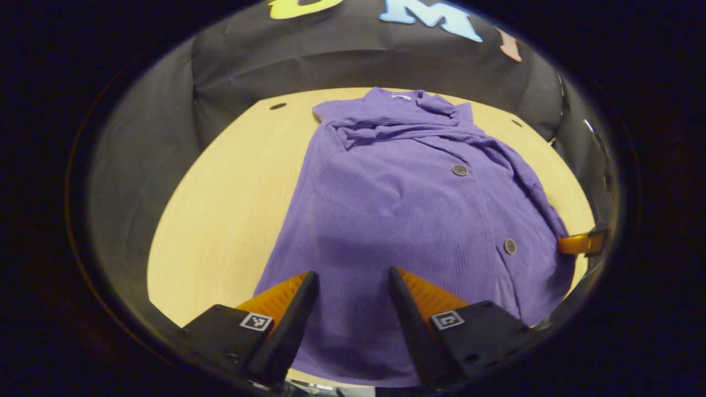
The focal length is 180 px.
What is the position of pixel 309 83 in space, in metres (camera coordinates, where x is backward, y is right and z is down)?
(-0.506, -0.161, -0.509)

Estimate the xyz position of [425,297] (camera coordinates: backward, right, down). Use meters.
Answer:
(-0.093, 0.048, 0.070)

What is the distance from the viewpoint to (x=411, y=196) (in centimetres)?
19.8

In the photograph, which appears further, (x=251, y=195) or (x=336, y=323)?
(x=251, y=195)

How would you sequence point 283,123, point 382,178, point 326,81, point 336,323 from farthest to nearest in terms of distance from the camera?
point 326,81 > point 283,123 > point 382,178 > point 336,323

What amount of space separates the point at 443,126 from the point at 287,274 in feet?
1.15

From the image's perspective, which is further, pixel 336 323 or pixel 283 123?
pixel 283 123

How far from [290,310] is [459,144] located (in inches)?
13.79

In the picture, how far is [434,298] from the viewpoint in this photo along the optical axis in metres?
0.09

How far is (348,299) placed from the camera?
0.13 meters

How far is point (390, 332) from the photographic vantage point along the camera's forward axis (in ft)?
0.36

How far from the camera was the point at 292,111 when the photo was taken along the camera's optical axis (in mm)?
409

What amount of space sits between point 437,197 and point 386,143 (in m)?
0.13

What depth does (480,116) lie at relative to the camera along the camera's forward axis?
0.38m

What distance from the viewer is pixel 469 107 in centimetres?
32.3

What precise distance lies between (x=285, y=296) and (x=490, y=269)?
19.6 centimetres

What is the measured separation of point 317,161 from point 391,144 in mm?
122

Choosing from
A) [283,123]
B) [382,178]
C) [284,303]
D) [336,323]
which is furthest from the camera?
[283,123]

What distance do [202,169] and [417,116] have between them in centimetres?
48.0

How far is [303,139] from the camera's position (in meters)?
0.30

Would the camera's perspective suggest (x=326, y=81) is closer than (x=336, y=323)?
No

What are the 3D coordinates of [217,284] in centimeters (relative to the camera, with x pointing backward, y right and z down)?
(-14.4, -16.4, 11.3)

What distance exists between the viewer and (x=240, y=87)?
0.49 m
